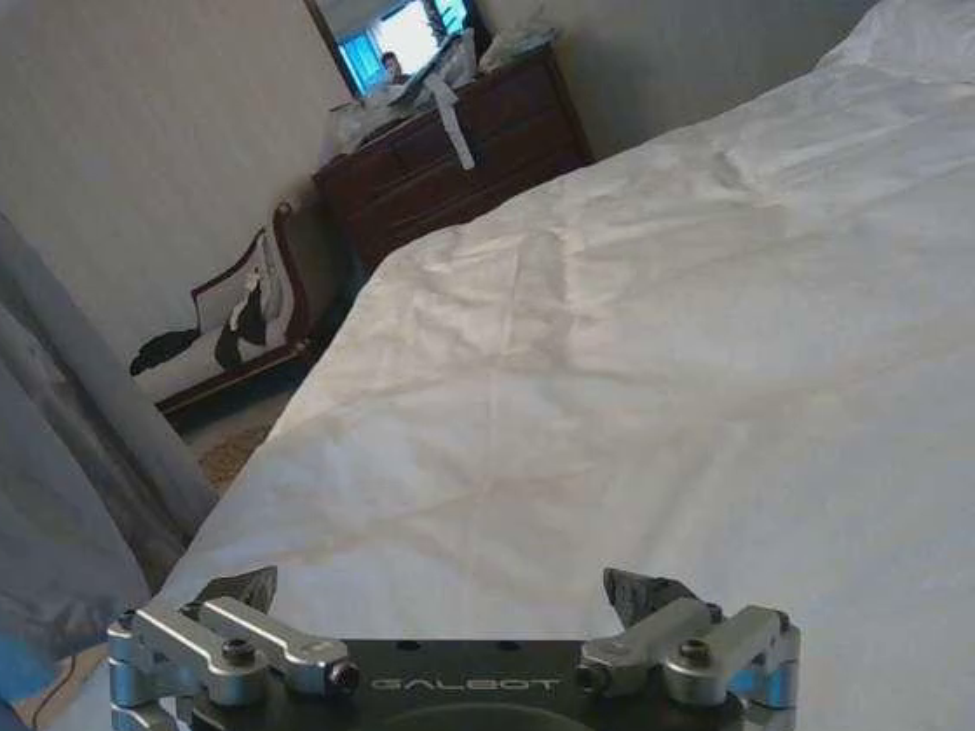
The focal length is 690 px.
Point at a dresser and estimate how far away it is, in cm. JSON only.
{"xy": [403, 187], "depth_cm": 311.5}
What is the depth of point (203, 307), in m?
4.095
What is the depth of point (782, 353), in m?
0.568
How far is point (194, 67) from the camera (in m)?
3.481
